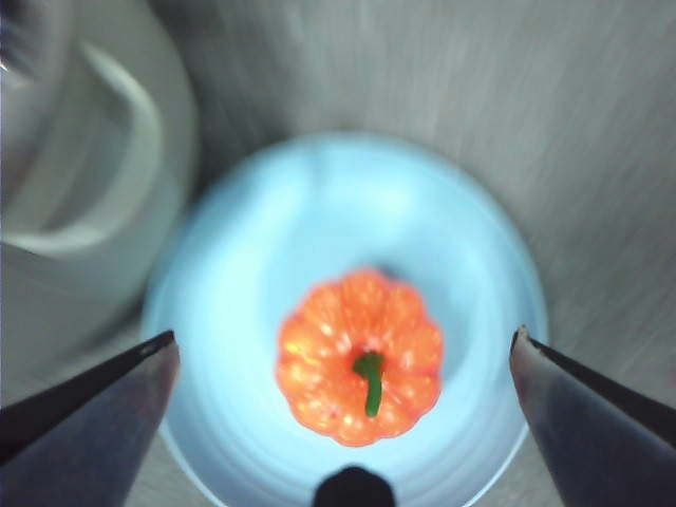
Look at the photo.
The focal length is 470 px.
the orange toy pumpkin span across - 7.3 centimeters
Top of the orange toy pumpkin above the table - 7.5 centimeters
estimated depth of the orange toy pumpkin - 20.3 centimeters
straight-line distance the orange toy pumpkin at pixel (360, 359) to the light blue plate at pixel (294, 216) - 10.5 centimeters
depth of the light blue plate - 27.5 centimeters
